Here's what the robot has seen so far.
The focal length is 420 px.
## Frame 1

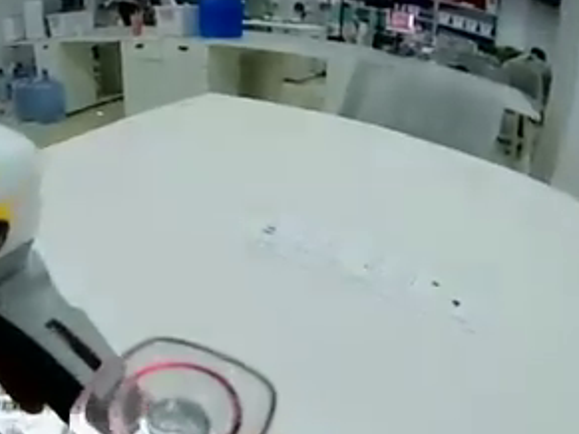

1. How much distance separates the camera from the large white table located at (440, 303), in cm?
40.7
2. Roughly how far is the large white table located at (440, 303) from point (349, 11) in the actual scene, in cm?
537.3
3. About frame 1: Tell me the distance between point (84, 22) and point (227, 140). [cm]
335.2
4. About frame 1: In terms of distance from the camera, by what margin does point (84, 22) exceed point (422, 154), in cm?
234.3
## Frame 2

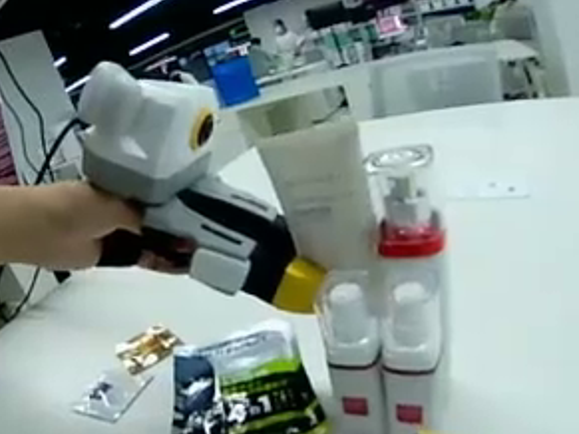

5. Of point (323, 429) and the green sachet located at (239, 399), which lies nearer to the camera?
point (323, 429)
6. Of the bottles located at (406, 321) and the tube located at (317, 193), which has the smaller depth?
bottles
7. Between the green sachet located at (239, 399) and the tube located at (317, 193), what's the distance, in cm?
17.5
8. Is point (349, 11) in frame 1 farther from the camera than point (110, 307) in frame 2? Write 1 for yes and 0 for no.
1
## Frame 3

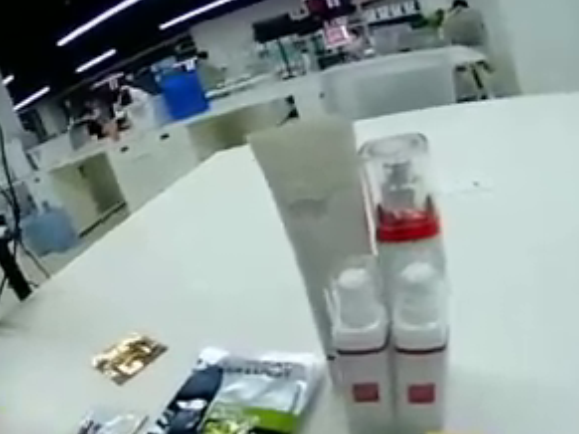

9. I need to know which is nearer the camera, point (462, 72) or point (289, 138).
point (289, 138)
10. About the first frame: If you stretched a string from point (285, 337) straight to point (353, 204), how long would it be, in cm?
28.1
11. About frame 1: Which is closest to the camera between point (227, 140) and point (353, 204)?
point (353, 204)
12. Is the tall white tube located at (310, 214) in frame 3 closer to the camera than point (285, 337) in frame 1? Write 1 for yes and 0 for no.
1
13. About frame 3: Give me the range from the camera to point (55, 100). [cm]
492.4
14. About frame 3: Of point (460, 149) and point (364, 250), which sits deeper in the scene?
point (460, 149)
